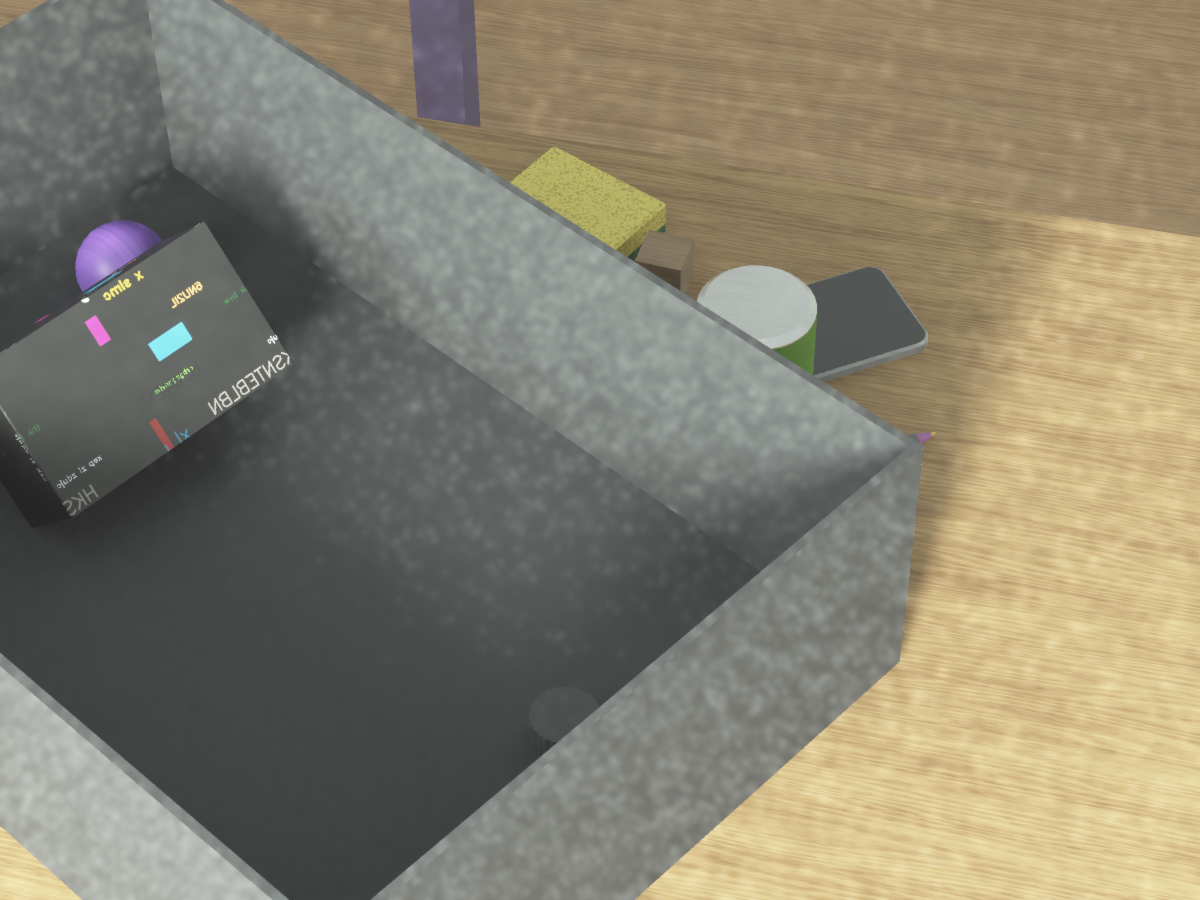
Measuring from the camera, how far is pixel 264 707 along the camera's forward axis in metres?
1.474

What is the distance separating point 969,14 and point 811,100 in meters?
0.255

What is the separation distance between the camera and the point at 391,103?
10.617 feet

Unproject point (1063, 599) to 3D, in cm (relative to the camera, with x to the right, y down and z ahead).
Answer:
(25.5, 8.2, 152.4)

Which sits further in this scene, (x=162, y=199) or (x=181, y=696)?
(x=162, y=199)

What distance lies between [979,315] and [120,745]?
581 mm

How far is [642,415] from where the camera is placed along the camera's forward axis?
1534 millimetres

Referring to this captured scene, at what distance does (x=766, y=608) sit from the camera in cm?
133.0

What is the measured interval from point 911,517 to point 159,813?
41.4 centimetres

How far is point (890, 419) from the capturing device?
1.619m

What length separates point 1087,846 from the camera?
1.412m

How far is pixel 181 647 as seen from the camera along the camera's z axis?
1.502 meters

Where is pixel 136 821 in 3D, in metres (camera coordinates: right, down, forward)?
(-0.212, 0.170, 1.264)

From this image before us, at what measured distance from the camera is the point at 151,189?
5.770 ft

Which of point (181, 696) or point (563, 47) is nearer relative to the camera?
point (181, 696)

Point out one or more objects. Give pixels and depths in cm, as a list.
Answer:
- cube (668,258): 167.2 cm

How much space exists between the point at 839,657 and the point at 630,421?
201 millimetres

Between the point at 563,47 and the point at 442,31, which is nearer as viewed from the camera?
the point at 442,31
